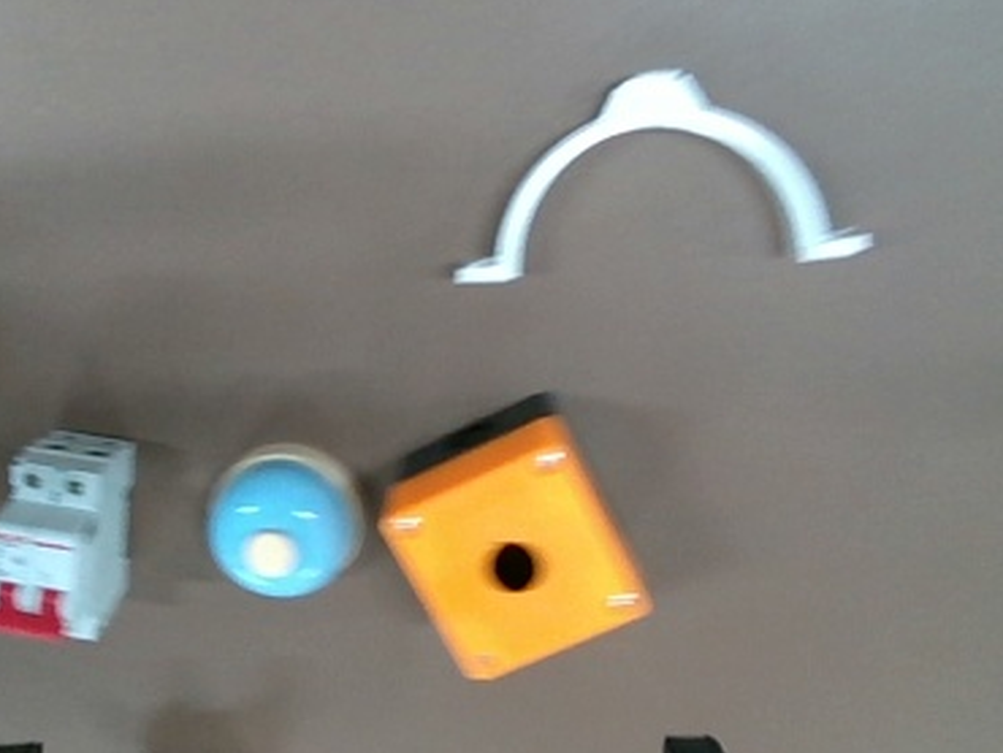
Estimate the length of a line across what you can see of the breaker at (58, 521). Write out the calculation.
True span ~ 8.7 cm
Opposite edges: (52, 638), (63, 433)
Span in the image = sqrt((63 - 52)**2 + (638 - 433)**2) = 205 px
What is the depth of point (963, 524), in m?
0.44
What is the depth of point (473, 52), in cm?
39.9
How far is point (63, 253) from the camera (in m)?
0.44
